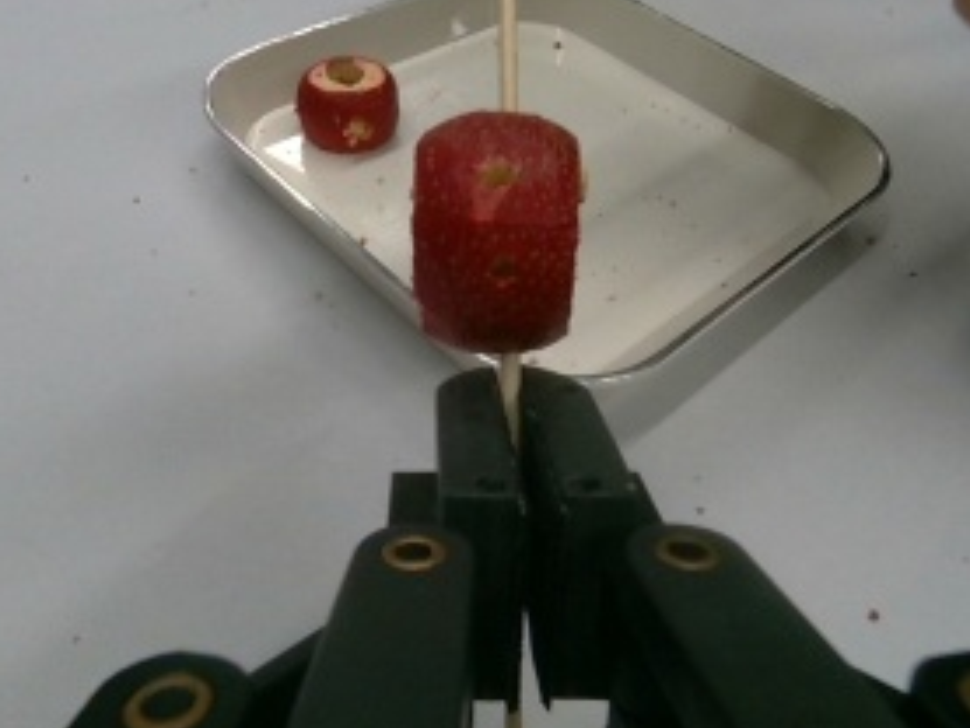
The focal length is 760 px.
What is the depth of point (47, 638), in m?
0.132
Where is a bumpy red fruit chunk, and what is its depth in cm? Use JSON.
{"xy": [495, 173], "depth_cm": 7.5}
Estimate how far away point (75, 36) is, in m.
0.253
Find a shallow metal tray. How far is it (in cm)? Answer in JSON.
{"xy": [733, 169], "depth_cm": 22.6}
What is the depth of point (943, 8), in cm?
31.1
